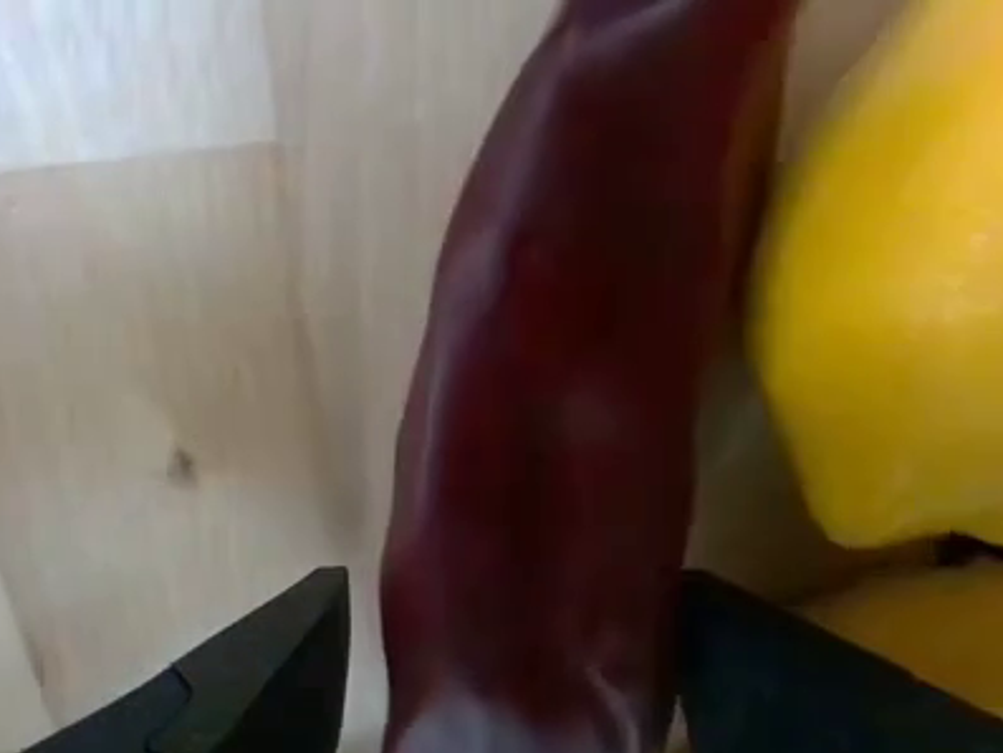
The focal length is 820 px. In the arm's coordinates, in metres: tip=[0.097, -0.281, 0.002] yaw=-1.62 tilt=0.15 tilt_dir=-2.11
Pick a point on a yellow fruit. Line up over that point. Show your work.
Yellow fruit: at (999, 279)
Going straight down, the gripper lands at: (487, 605)
Gap right in the picture ≈ 0.034 m
Gap up in the picture ≈ 0.049 m
Picture right, in the arm's axes = (cos(yaw), sin(yaw)) = (cos(-1.62), sin(-1.62)) = (-0.049, -0.999)
Picture up, in the arm's axes = (-sin(yaw), cos(yaw)) = (0.999, -0.049)
Move = gap right × picture right + gap up × picture up = 0.034 × (-0.049, -0.999) + 0.049 × (0.999, -0.049) = (0.047, -0.036) m
Target = tip + move = (0.097, -0.281) + (0.047, -0.036) = (0.144, -0.317) m
Length of the move = √(0.047² + (-0.036)²) = 0.059 m
Lined up before moving (within 0.02 m)? 0.059 ≥ 0.02, so no
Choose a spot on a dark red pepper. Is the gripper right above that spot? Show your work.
Dark red pepper: at (544, 478)
Going straight down, the gripper lands at: (487, 605)
Gap right in the picture ≈ 0.001 m
Gap up in the picture ≈ 0.027 m
Picture right, in the arm's axes = (cos(yaw), sin(yaw)) = (cos(-1.62), sin(-1.62)) = (-0.049, -0.999)
Picture up, in the arm's axes = (-sin(yaw), cos(yaw)) = (0.999, -0.049)
Move = gap right × picture right + gap up × picture up = 0.001 × (-0.049, -0.999) + 0.027 × (0.999, -0.049) = (0.027, -0.002) m
Target = tip + move = (0.097, -0.281) + (0.027, -0.002) = (0.124, -0.283) m
Length of the move = √(0.027² + (-0.002)²) = 0.027 m
Lined up (within 0.02 m)? 0.027 ≥ 0.02, so no
